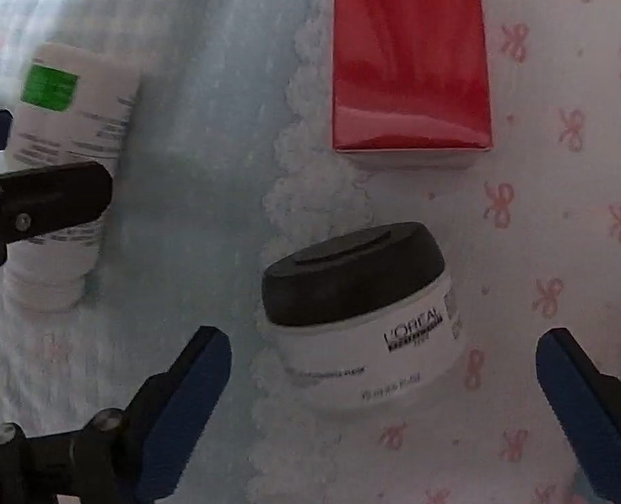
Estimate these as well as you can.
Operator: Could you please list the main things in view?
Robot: Jar, red box, white bottle, patterned fabric, gripper
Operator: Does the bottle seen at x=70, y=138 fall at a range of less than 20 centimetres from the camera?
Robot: Yes.
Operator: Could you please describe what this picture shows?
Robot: A robot gripper is positioned over patterned fabric holding a white L'Oréal jar with a dark lid, a shiny red box and a white bottle with a green patch.
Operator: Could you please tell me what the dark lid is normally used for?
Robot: It is used to close the container and protect what is inside.
